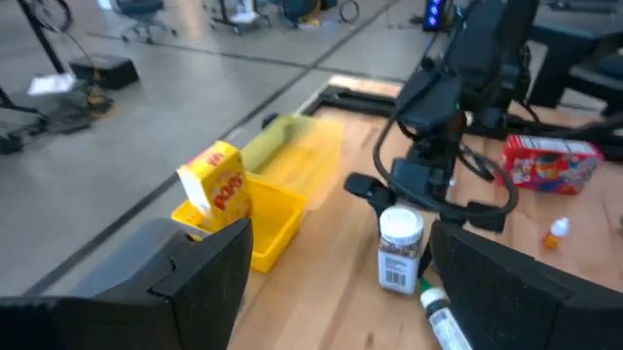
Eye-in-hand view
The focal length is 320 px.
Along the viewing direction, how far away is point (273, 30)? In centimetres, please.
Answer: 406.5 cm
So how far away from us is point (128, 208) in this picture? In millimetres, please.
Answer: 1736 mm
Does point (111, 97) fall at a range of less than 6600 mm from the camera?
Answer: yes
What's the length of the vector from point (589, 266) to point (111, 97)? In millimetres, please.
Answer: 3314 mm
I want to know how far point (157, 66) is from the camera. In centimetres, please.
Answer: 327.7 cm
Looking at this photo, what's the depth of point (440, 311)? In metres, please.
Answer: 0.332 m
